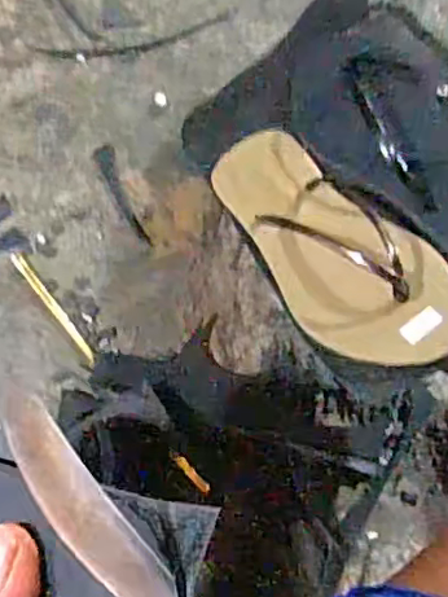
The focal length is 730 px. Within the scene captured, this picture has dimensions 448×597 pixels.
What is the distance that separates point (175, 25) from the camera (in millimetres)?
713

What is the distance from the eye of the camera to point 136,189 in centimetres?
67.8

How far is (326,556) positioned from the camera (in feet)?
1.999

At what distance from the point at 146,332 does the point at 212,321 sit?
6.0 cm

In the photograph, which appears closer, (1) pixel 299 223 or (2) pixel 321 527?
(1) pixel 299 223

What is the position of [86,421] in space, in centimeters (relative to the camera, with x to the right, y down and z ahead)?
(-11.9, 10.8, 62.3)

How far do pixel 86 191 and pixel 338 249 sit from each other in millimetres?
270

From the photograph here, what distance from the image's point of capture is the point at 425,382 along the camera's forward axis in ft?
2.148

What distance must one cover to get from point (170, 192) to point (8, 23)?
22.3cm

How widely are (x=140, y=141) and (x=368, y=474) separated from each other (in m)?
0.364

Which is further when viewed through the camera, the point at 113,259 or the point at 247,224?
the point at 113,259

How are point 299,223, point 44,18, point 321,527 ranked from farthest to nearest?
point 44,18
point 321,527
point 299,223

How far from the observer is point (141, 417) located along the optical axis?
0.630 m

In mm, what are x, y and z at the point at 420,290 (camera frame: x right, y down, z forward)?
(124, -3, 467)

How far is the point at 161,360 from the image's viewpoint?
64.5 cm

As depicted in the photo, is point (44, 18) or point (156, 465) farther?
point (44, 18)

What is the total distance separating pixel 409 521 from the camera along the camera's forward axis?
624mm

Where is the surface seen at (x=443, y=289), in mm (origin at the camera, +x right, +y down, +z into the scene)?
(138, -4, 464)

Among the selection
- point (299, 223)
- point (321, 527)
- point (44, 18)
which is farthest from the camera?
point (44, 18)

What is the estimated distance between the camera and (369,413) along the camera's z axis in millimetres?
646

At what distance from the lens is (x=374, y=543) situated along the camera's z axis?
616 mm

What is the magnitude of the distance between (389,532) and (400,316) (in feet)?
0.815

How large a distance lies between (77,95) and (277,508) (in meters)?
0.417
